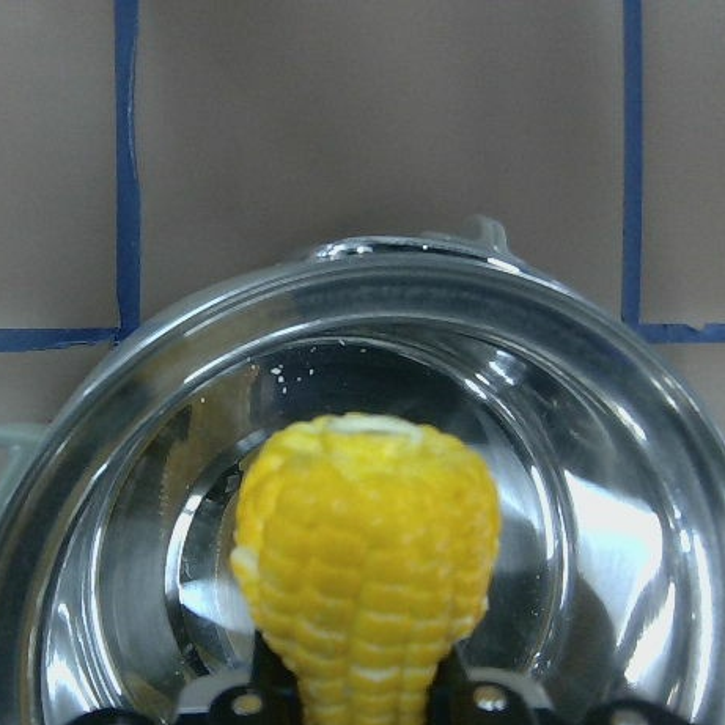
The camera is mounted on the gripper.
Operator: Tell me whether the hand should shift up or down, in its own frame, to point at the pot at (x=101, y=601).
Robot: Shift down.
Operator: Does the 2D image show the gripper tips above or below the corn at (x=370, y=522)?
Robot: The gripper tips appear below the corn at (x=370, y=522) in the 2D image.
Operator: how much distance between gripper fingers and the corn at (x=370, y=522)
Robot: About 0.051 m.
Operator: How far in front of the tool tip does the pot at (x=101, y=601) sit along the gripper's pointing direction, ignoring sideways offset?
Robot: Something like 0.087 m.
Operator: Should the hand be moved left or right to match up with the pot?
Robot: Looks like left.
